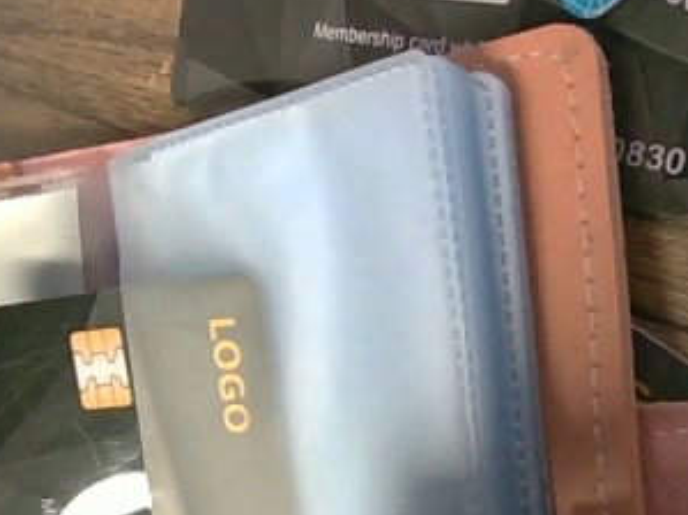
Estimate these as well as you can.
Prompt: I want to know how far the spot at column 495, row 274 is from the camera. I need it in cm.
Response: 9.2 centimeters

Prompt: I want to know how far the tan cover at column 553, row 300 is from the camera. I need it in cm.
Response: 9.1 centimeters

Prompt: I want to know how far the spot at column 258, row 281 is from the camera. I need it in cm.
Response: 11.4 centimeters

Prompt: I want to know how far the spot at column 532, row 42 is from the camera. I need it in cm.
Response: 9.3 centimeters

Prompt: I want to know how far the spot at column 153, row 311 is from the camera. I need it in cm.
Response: 12.5 centimeters

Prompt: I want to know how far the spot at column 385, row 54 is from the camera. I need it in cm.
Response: 11.5 centimeters

